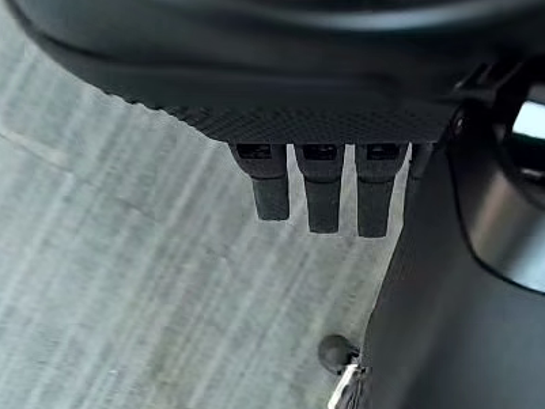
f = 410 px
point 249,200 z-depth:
647 millimetres.
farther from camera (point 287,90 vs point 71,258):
Point 71,258.
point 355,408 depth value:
78 millimetres.
